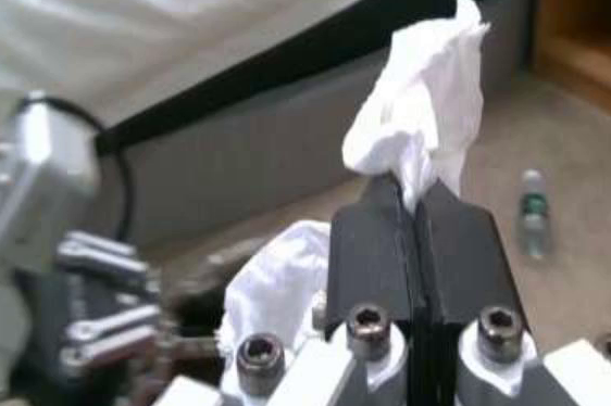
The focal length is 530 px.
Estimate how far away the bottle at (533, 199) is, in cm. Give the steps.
Physical span ≈ 15.9 cm
Edge pixels: (533, 169), (533, 257)
Apparent span = 257 - 169 = 88 px
Distance = focal length * physical span / apparent span = 530 * 15.9 / 88 = 95.8 cm
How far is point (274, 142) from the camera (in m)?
0.996
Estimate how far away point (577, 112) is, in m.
1.186
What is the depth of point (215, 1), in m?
0.802
